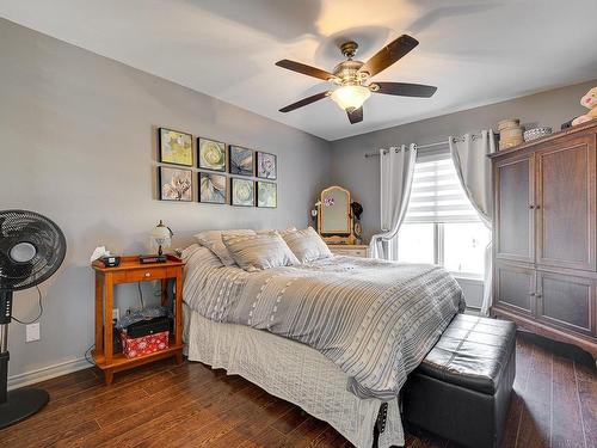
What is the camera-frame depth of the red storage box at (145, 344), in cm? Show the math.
Edge pixels: (121, 345), (168, 343)
Real size parallel to the image plane: about 36.0 cm
Size in pixels = sqrt((168 - 121)^2 + (345 - 343)^2) = 47 px
Focal length: about 290 px
Depth = focal length * real size / size in pixels = 290 * 36.0 / 47 = 222.1 cm
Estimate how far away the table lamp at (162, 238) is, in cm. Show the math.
Edge pixels: (162, 219), (162, 256)
Real size parallel to the image plane: about 31.0 cm
Size in pixels = 256 - 219 = 37 px
Depth = focal length * real size / size in pixels = 290 * 31.0 / 37 = 243.0 cm
